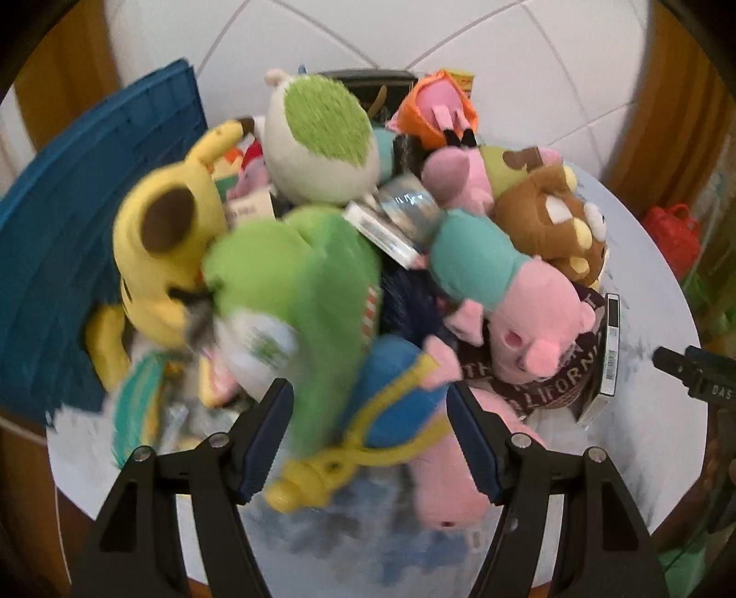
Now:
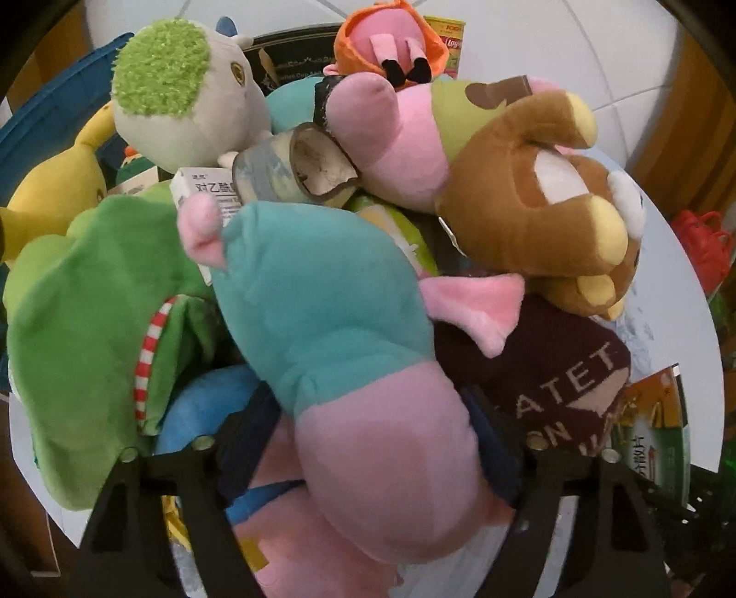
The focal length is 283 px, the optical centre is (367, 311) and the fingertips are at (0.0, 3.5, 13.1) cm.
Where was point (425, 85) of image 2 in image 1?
[476, 150]
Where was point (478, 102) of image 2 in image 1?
[511, 165]
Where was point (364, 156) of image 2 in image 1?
[445, 197]
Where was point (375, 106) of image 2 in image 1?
[463, 171]
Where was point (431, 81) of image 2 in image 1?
[478, 146]
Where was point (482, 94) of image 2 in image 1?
[513, 159]
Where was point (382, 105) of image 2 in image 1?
[464, 170]
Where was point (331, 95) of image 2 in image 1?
[432, 160]
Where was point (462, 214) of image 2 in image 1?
[515, 230]
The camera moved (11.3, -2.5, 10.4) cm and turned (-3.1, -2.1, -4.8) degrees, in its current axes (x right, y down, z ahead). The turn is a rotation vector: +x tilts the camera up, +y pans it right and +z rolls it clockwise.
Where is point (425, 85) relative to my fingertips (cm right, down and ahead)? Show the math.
In image 1: (476, 150)
Lens distortion: too large to triangulate
Depth by eye ≈ 15.6 cm
Right of the camera ≈ 4.3 cm
Down from the camera ≈ -16.7 cm
Offset = (right, down, depth) - fingertips = (4.3, -16.7, 15.6) - (0.0, 3.5, 13.1) = (4.3, -20.2, 2.5) cm
Between the fingers? no
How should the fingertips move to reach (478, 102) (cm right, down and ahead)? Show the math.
In image 1: (511, 165)
Lens distortion: too large to triangulate
Depth by eye ≈ 13.8 cm
Right of the camera ≈ 7.3 cm
Down from the camera ≈ -13.8 cm
Offset = (right, down, depth) - fingertips = (7.3, -13.8, 13.8) - (0.0, 3.5, 13.1) = (7.3, -17.3, 0.7) cm
Between the fingers? no
